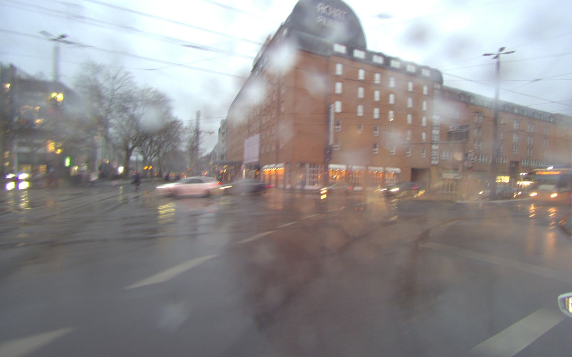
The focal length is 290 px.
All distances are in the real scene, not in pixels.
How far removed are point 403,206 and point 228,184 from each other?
48.0 feet

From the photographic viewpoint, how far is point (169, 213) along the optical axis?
1034 cm

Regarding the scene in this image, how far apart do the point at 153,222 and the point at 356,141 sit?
1621 inches

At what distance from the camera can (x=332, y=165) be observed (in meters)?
44.2

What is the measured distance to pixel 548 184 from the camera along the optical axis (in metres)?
24.3

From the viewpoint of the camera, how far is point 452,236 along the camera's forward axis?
7.58 metres

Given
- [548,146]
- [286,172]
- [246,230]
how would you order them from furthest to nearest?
[548,146] > [286,172] > [246,230]

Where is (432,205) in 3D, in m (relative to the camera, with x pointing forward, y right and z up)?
(23.87, 11.71, -1.94)

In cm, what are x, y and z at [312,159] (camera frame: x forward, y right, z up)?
(4320, 360, 303)

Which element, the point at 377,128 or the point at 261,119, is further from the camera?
the point at 261,119

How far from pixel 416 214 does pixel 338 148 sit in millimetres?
22297

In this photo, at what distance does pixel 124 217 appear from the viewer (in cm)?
907

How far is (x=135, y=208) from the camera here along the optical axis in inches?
446

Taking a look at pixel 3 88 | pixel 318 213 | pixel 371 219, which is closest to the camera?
pixel 371 219

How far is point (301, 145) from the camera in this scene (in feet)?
138

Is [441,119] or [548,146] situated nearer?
[441,119]

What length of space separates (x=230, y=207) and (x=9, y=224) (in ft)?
23.4

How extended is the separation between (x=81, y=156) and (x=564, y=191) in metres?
46.9

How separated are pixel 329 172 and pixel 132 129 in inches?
1422

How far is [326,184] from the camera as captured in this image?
36.2 metres

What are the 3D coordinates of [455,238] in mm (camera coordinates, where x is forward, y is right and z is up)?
(7239, 4116, -1380)

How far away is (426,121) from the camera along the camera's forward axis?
53801 millimetres

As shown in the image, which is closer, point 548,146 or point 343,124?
point 343,124
